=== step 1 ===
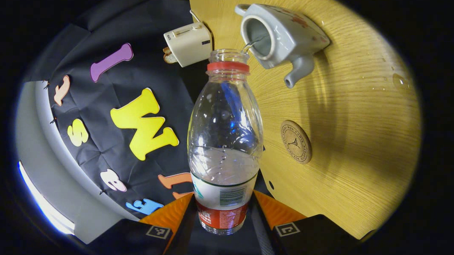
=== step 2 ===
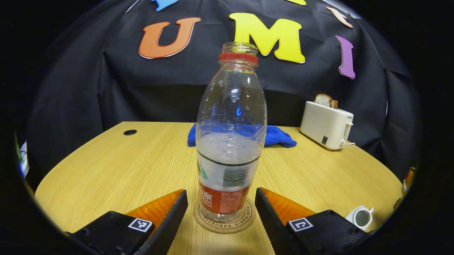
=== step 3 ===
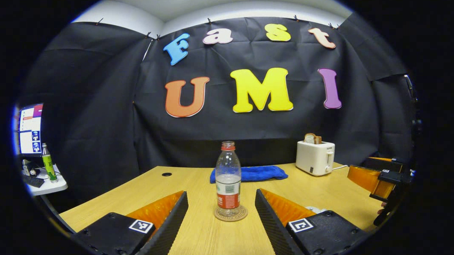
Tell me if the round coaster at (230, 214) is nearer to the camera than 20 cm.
No.
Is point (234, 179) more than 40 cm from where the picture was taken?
No.
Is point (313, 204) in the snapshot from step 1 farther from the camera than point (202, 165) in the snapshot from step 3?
No.
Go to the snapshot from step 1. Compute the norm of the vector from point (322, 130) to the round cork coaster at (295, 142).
9.4 cm.
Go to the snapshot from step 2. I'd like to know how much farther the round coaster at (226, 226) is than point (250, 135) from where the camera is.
2.8 cm.
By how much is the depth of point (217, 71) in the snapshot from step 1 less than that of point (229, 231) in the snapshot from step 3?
12.6 cm.
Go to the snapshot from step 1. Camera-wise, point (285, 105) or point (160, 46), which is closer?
Point (285, 105).
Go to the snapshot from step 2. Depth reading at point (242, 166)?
9.6 cm.
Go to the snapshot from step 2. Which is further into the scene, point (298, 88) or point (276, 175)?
Point (298, 88).
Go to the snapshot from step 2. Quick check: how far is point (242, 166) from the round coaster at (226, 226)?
10.0 cm.
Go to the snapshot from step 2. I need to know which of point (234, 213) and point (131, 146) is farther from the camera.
Point (131, 146).
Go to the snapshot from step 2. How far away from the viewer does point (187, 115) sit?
54.6 cm.
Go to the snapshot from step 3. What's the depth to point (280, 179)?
49.5 cm.
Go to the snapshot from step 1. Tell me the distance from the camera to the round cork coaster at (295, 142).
24.8 cm.
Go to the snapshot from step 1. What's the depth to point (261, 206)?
9.4 cm.
